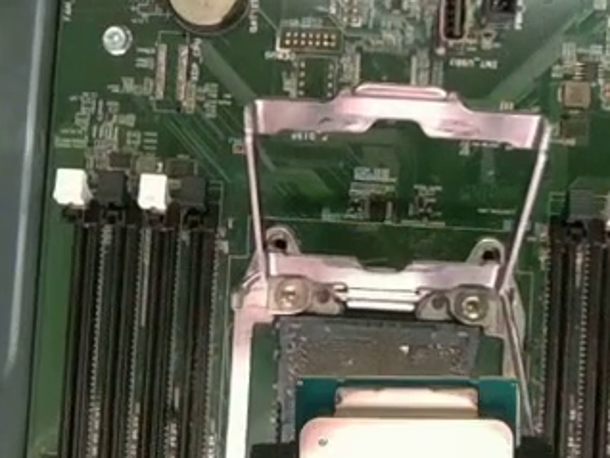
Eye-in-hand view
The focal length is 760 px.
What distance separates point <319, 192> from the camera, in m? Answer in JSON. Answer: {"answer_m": 0.202}
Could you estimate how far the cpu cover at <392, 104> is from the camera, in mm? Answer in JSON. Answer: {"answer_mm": 144}
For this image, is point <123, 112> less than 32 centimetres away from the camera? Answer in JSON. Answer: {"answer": true}
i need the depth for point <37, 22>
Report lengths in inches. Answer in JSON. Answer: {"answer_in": 7.8}
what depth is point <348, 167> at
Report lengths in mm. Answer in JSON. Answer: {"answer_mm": 201}
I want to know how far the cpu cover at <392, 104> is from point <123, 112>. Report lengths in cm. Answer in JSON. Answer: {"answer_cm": 8.9}
